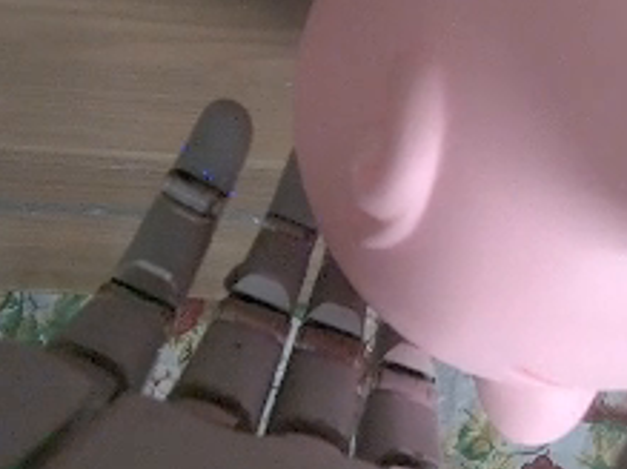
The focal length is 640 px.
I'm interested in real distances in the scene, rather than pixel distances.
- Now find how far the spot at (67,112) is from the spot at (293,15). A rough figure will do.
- 14 cm
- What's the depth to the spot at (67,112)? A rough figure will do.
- 32 cm
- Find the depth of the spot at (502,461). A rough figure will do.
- 61 cm
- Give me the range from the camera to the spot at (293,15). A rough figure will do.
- 24 cm
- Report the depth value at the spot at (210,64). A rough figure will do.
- 27 cm
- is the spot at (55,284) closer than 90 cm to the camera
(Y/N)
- Y
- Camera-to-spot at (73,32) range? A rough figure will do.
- 26 cm
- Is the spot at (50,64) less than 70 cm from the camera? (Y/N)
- Y
